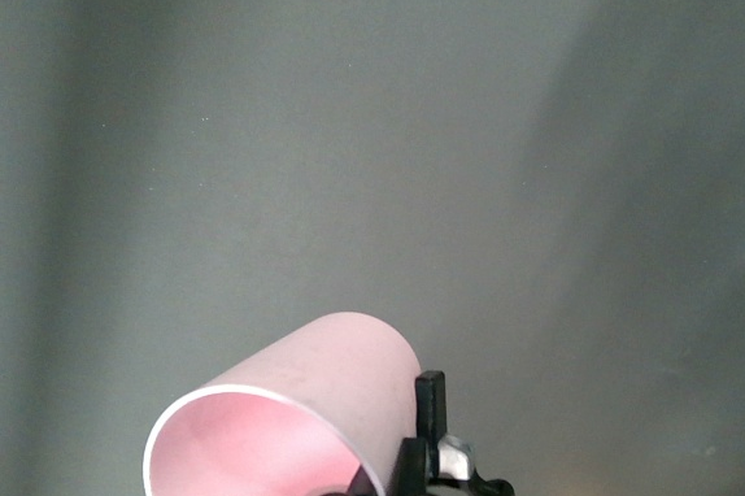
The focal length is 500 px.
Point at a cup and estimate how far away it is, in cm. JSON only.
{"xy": [280, 425], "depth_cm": 19.9}
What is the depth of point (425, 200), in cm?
53.7
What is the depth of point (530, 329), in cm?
59.6
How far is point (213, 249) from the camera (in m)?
0.575
